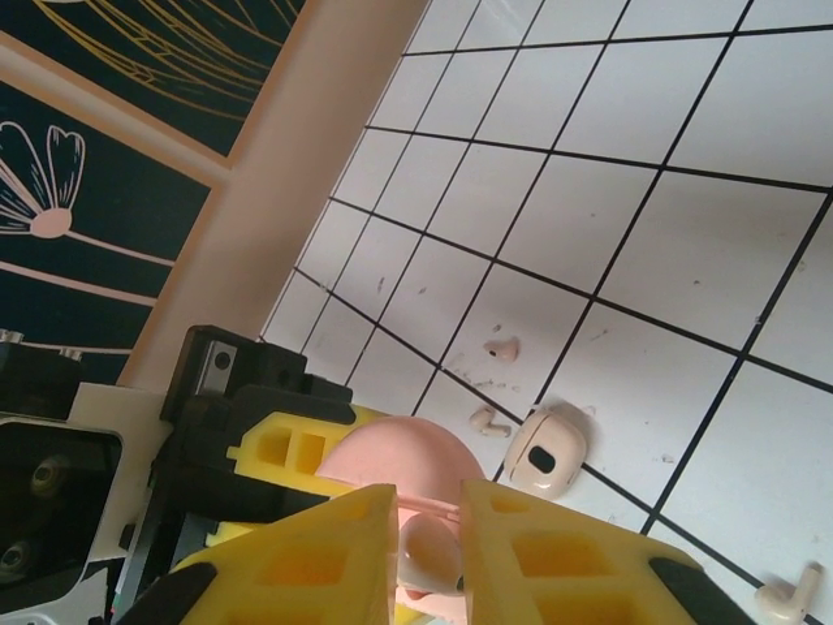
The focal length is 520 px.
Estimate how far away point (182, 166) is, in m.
0.617
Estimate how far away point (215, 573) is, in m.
0.061
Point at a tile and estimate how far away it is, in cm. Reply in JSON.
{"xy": [710, 248], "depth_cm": 30.9}
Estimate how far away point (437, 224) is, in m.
0.492
